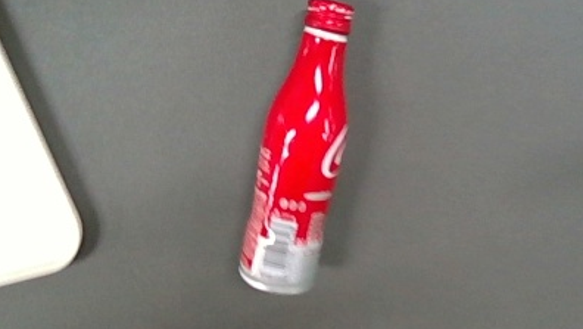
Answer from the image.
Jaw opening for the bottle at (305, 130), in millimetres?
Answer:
48 mm
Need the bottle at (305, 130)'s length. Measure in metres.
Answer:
0.182 m
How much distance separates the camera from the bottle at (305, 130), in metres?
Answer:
0.335 m
